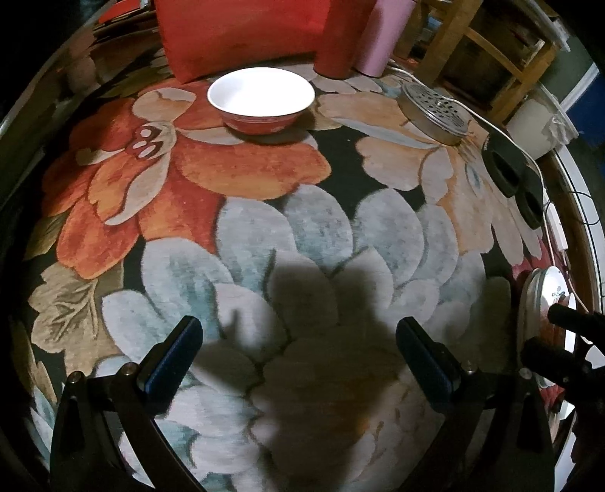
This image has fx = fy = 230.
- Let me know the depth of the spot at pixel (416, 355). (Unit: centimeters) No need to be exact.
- 8 cm
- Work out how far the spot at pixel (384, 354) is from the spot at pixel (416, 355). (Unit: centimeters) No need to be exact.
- 10 cm
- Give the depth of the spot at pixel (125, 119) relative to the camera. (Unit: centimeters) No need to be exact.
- 21 cm
